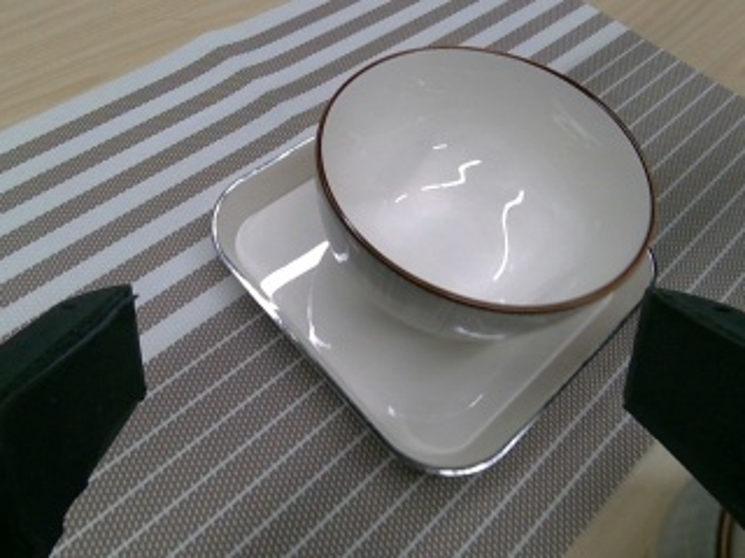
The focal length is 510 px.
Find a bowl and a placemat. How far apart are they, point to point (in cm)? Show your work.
Bowl: at (497, 138), depth ~ 19.8 cm
Placemat: at (250, 470), depth ~ 18.2 cm
Difference across the image ~ 15.6 cm
Depth difference = 19.8 - 18.2 = 1.6 cm
Straight-line distance = sqrt(difference across the image**2 + depth difference**2) = sqrt(15.6**2 + 1.6**2) = 15.7 cm
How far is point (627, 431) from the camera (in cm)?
19.8
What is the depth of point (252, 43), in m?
0.30
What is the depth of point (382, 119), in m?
0.19
